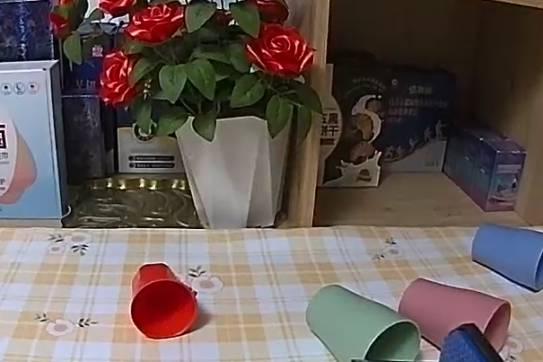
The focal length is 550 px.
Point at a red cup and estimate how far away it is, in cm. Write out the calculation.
Pixel: (165, 306)
Opposite edges: (131, 301), (196, 301)
Span in the image = 196 - 131 = 65 px
Physical span ~ 6.6 cm
Distance = focal length * physical span / span in the image = 550 * 6.6 / 65 = 55.8 cm
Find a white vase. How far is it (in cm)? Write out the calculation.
Pixel: (235, 172)
Opposite edges: (186, 172), (284, 172)
Span in the image = 284 - 186 = 98 px
Physical span ~ 13.7 cm
Distance = focal length * physical span / span in the image = 550 * 13.7 / 98 = 76.9 cm
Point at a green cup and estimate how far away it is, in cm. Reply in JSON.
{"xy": [354, 327], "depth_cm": 47.1}
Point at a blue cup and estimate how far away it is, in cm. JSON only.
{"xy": [520, 254], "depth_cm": 61.2}
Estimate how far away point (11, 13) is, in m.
0.830
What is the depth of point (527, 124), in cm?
84.8
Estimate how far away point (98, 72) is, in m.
0.930
